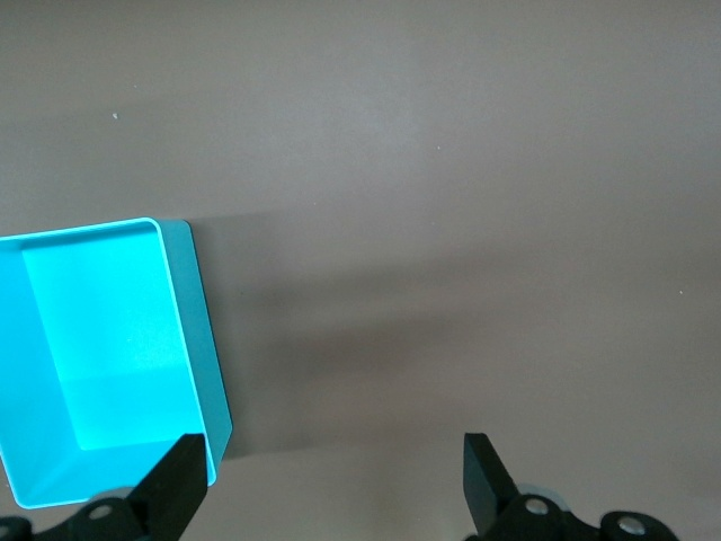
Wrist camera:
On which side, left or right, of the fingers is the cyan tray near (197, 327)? left
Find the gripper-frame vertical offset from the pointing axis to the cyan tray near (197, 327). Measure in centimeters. down: 3.2 cm
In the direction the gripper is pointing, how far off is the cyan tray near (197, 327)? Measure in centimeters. about 35.7 cm
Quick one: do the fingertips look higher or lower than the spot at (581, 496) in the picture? higher
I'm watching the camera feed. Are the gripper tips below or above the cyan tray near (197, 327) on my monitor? below
